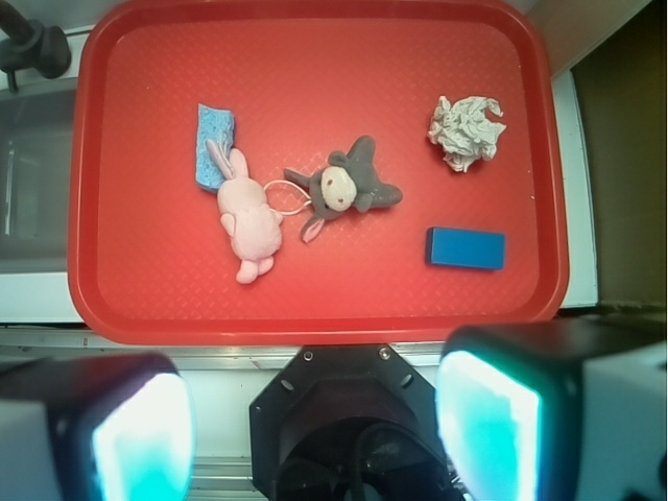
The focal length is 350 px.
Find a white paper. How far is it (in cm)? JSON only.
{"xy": [466, 129], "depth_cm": 25.9}
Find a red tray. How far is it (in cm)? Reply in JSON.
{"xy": [136, 303], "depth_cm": 28.3}
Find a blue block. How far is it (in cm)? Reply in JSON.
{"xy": [466, 247], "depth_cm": 27.9}
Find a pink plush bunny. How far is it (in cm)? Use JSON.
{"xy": [247, 212], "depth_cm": 25.4}
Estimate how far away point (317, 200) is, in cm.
26.6
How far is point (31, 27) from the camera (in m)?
0.265
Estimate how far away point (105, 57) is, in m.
0.293
